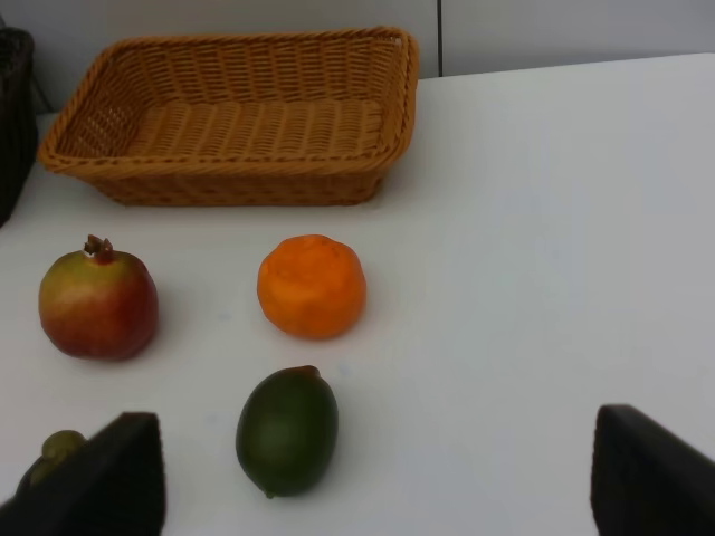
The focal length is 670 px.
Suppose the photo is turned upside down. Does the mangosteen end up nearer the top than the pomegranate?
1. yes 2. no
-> 1. yes
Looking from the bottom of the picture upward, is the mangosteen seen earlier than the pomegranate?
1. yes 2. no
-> 1. yes
